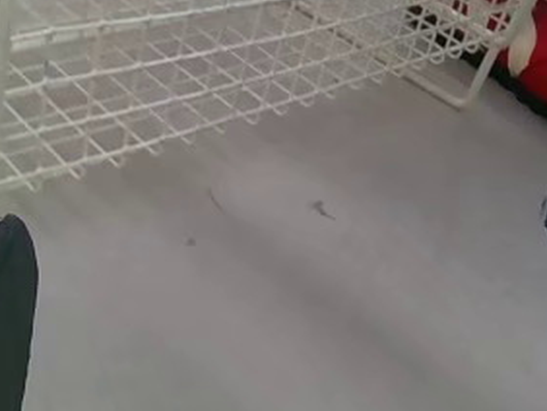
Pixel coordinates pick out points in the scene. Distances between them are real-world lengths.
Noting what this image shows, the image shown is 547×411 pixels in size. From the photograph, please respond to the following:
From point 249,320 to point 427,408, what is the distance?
50 millimetres

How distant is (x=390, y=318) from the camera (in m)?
0.222

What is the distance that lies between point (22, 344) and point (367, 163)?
8.22 inches

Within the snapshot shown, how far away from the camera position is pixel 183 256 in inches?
8.63

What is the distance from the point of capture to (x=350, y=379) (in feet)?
0.657

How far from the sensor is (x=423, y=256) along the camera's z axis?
0.249m

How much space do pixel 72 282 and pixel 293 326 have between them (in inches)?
2.38

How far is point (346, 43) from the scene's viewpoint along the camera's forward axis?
1.120 ft

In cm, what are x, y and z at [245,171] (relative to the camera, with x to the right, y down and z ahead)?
(-1.0, -1.2, 26.1)

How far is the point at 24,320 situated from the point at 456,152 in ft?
0.801

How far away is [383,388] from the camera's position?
20.0 centimetres

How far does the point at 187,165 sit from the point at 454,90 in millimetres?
154

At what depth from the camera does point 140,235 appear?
22.1cm

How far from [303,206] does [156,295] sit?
0.068 m

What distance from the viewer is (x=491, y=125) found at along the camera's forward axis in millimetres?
335

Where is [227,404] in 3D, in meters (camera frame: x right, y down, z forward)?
(-0.011, 0.047, 0.184)

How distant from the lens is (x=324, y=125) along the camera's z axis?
0.298m

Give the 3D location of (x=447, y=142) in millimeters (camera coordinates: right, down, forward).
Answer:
(69, -26, 313)
